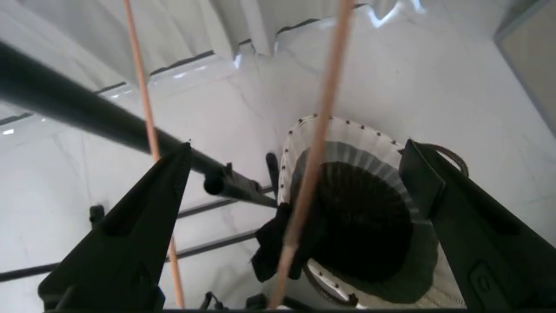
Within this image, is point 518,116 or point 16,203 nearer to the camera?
point 518,116

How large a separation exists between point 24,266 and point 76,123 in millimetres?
1393

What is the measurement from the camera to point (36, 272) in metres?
0.813

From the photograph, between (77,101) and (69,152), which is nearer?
(77,101)

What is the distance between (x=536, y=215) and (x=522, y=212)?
1.65 inches

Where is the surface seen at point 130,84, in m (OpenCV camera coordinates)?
(-0.604, -0.302, 1.165)

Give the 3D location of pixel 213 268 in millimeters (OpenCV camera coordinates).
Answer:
(-229, 405, 1027)

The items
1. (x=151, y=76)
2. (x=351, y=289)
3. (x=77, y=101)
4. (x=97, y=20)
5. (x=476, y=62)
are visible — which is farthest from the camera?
(x=151, y=76)

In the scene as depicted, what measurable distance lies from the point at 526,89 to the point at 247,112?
104.5 cm

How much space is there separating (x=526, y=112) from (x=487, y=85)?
6.28 inches

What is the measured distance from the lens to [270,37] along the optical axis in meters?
1.072

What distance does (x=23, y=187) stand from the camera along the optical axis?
1178 millimetres

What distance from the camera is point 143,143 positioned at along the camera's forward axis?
19.4 cm

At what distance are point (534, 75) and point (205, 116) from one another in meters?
1.217

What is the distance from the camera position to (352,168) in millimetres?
897

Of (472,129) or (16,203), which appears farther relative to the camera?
(16,203)

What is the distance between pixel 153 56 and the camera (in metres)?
1.134

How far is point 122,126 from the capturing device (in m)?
0.172

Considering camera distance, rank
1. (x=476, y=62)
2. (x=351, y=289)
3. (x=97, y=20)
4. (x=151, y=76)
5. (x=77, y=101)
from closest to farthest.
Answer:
(x=77, y=101) < (x=351, y=289) < (x=97, y=20) < (x=476, y=62) < (x=151, y=76)

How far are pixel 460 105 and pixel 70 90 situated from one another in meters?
1.212

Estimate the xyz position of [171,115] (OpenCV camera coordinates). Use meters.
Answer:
(-0.433, -0.175, 1.167)

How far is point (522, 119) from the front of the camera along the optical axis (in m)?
1.006

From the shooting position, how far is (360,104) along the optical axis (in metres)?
1.087
